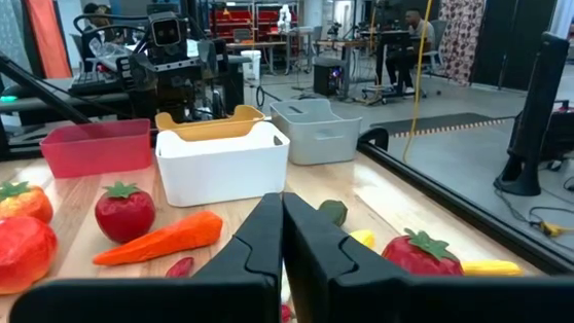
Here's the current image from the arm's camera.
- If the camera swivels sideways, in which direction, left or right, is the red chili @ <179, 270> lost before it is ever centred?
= right
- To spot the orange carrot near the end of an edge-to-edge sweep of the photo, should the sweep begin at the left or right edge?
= right
